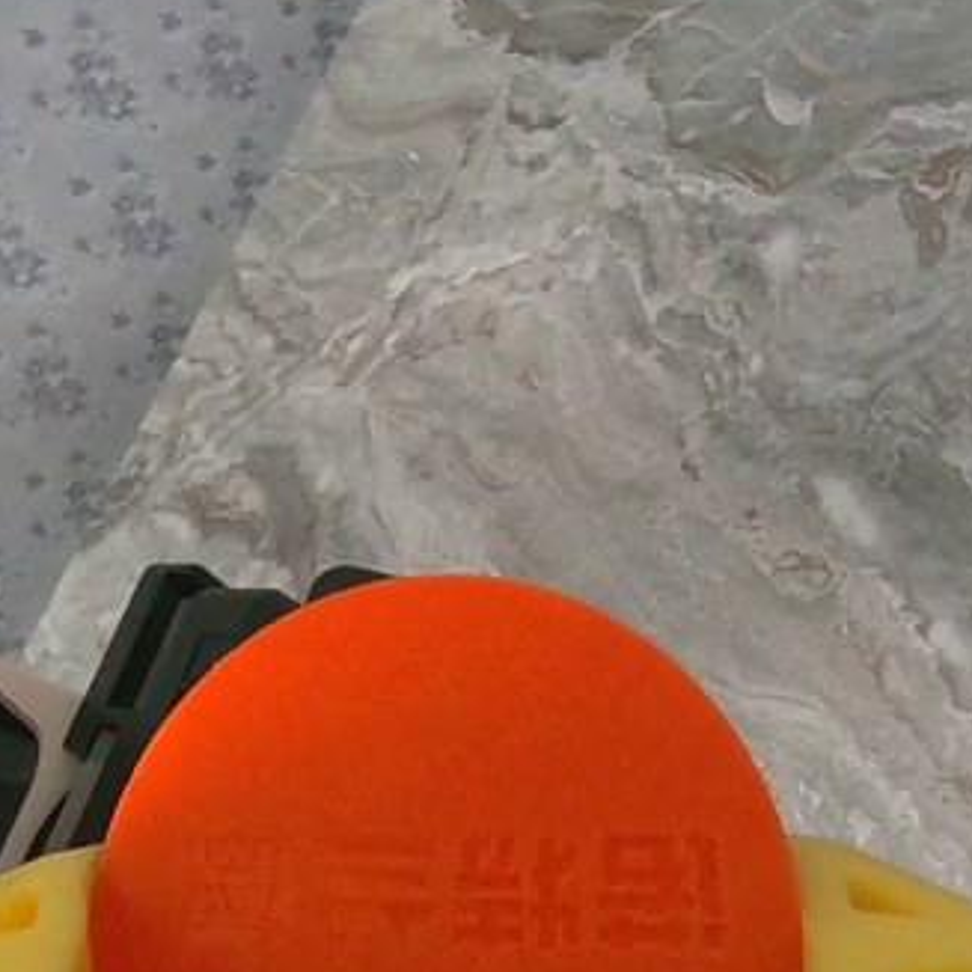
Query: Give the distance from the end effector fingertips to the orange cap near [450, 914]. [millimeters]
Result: 18
